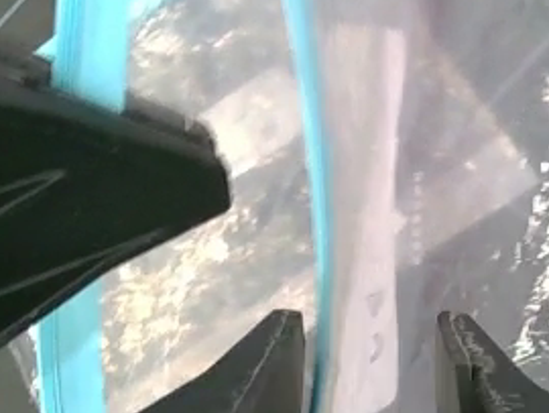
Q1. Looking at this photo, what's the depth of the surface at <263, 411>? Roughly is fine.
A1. 9 cm

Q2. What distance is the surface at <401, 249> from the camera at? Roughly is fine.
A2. 32 cm

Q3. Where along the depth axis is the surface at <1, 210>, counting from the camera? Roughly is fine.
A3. 14 cm

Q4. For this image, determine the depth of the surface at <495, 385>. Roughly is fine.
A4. 10 cm

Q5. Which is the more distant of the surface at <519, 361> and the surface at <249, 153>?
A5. The surface at <249, 153>

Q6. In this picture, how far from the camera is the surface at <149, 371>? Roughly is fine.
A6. 34 cm

